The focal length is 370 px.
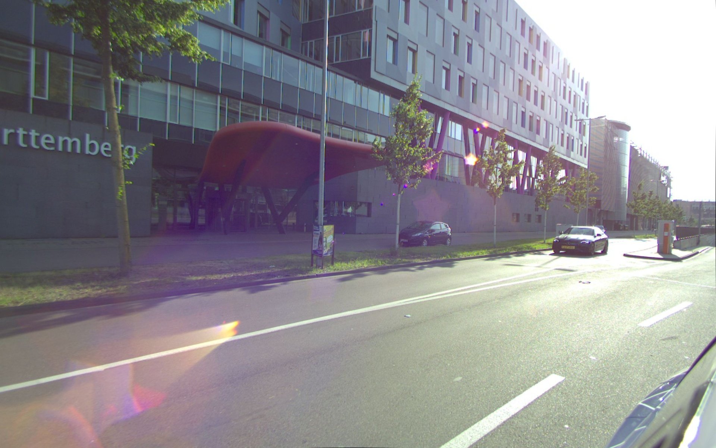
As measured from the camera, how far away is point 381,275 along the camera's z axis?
32.2ft

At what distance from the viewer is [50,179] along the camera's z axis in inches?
607

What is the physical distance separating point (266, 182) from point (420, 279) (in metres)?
16.3

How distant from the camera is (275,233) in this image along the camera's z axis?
23.3m

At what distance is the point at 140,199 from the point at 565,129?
63235mm

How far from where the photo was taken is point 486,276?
32.6 ft

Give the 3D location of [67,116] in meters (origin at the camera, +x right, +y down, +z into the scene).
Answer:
(-12.90, -4.49, 16.72)

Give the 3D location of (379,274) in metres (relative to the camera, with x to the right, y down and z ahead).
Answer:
(0.70, 1.40, 9.92)

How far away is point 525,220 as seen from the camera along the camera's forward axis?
5033 cm

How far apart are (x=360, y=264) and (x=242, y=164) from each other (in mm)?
11680

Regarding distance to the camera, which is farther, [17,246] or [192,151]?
[192,151]

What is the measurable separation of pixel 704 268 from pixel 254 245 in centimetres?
1697

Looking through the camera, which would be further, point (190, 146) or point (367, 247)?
point (190, 146)

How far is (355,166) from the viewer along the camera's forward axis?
24.7m

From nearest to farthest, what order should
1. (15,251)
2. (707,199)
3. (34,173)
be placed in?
(15,251)
(34,173)
(707,199)

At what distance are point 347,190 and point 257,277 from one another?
64.5 feet

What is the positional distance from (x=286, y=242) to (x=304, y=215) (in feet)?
34.5

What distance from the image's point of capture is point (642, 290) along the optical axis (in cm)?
825

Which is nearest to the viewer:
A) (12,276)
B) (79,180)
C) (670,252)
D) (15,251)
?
(12,276)

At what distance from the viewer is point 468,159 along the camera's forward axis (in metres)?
41.8

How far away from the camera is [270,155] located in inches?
807

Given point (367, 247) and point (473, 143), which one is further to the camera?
point (473, 143)

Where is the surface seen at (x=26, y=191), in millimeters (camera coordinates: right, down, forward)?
(-13169, -1080, 14927)
